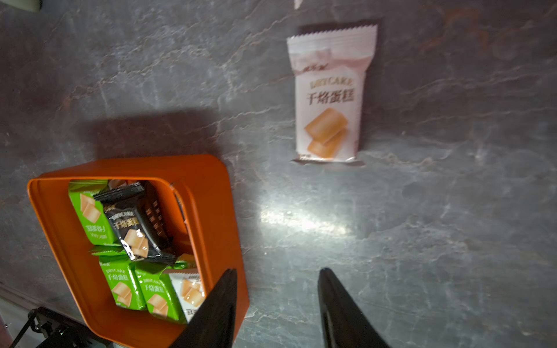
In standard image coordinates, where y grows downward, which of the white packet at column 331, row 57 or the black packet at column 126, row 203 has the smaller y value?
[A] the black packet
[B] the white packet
B

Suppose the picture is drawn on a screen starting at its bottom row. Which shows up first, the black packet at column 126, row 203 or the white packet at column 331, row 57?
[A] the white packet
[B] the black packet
B

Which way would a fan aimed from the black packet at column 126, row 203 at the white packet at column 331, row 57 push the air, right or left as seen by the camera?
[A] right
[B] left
A

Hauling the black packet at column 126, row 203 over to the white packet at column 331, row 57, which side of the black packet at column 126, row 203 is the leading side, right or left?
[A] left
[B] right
B

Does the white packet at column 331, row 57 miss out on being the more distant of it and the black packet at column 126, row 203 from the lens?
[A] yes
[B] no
A

